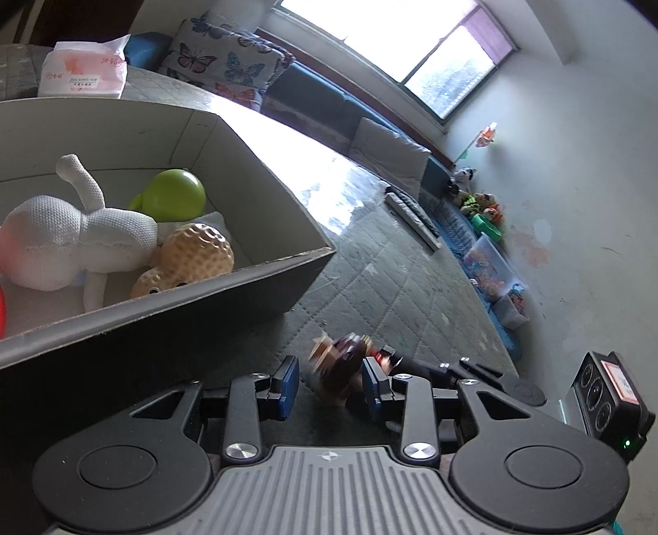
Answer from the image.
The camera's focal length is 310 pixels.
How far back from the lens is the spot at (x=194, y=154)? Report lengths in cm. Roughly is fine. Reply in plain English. From the lens, the spot at (x=194, y=154) is about 26 cm away.
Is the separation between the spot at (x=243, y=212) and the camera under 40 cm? Yep.
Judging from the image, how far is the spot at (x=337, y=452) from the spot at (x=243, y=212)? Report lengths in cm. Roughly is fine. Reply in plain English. The distance of the spot at (x=337, y=452) from the spot at (x=243, y=212) is about 23 cm.
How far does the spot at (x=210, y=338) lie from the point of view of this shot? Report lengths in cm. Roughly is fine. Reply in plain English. The distance from the camera to the spot at (x=210, y=338) is 17 cm.
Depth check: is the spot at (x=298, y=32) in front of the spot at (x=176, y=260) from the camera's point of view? Nope.
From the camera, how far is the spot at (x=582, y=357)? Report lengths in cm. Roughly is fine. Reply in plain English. The image puts the spot at (x=582, y=357) at a depth of 136 cm.
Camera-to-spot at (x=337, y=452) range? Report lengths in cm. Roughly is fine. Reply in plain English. The distance from the camera to the spot at (x=337, y=452) is 6 cm.
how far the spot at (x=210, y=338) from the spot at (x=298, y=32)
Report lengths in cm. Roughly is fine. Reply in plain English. Measured point to point, the spot at (x=210, y=338) and the spot at (x=298, y=32) are 255 cm apart.
